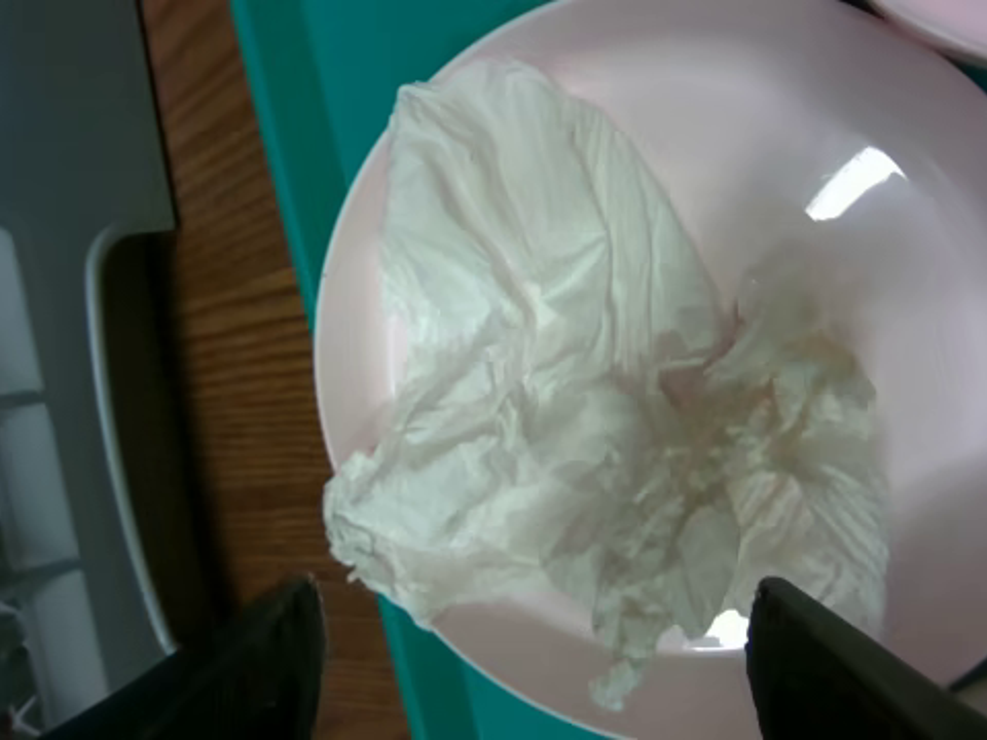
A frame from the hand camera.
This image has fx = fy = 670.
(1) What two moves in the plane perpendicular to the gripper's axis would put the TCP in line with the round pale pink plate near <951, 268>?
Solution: Right by 8.9 cm, then up by 3.1 cm.
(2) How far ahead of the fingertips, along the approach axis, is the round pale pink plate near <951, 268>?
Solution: 6.7 cm.
